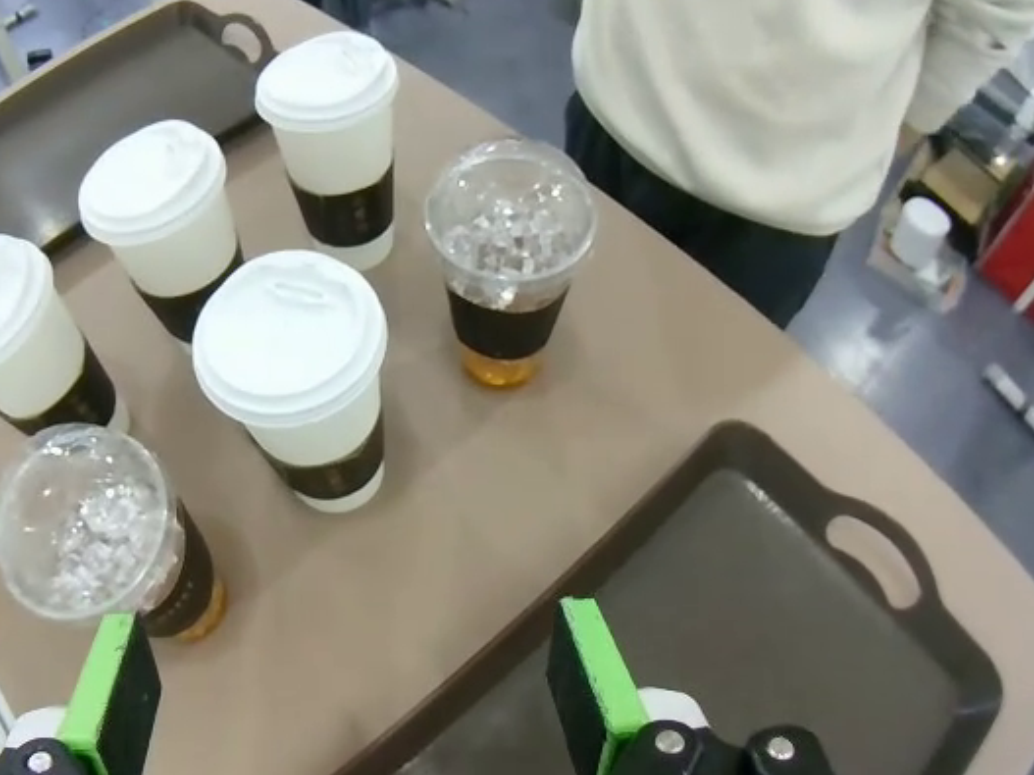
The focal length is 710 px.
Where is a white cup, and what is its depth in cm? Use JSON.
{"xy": [293, 332], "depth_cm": 30.8}
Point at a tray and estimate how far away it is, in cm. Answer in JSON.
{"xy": [732, 607], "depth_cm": 39.7}
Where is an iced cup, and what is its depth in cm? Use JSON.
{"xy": [511, 210], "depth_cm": 33.7}
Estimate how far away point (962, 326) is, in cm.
152.9
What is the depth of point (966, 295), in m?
1.582
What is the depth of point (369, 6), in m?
2.253
